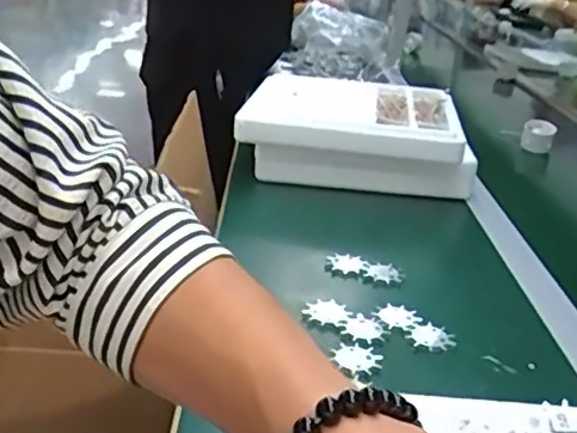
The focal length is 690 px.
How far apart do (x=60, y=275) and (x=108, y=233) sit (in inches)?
1.22

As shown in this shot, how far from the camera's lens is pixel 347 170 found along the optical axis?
0.87 m

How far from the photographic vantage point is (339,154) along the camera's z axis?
33.86 inches

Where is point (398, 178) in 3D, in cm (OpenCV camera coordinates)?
(13.8, -4.7, 86.2)

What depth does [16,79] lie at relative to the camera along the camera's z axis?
30.7cm

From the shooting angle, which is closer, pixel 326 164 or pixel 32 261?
pixel 32 261

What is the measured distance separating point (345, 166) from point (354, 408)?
63.3cm

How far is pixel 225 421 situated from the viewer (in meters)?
0.30

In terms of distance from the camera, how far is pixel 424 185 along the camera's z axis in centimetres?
85.6

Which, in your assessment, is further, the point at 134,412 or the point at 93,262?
the point at 134,412

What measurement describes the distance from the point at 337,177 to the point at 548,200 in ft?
3.31

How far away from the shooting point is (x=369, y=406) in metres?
0.25

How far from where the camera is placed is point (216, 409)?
29.8 cm

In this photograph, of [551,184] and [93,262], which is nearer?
[93,262]

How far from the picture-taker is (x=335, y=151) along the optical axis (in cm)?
85.4

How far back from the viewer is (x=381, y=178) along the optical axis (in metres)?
0.87

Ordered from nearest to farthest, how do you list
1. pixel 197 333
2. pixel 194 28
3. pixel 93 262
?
1. pixel 197 333
2. pixel 93 262
3. pixel 194 28

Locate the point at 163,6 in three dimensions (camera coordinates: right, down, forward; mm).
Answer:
(-222, -371, 1224)

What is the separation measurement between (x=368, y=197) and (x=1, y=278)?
62.5 cm

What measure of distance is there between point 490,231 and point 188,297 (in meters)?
0.55

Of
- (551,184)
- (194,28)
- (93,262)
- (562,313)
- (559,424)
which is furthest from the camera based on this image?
(551,184)

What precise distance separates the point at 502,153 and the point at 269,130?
1.27 metres

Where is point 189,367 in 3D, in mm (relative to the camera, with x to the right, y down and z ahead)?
(-44, 66, 304)
